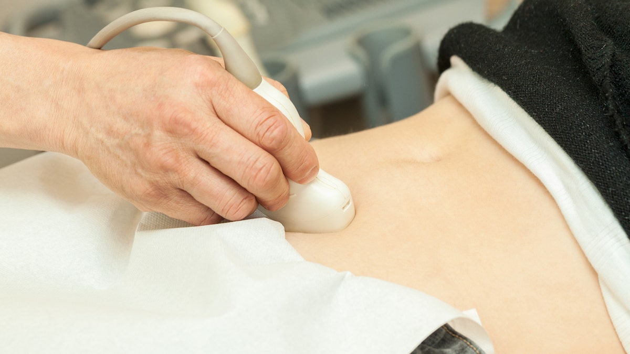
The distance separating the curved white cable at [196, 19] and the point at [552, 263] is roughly 24.6 centimetres.
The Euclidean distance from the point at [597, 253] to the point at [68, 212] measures 31.3 centimetres.
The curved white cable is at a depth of 43.0 centimetres.
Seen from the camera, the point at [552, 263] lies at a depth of 44.9 centimetres.
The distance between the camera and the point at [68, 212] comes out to 47.7 centimetres.
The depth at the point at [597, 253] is 43.4 centimetres.
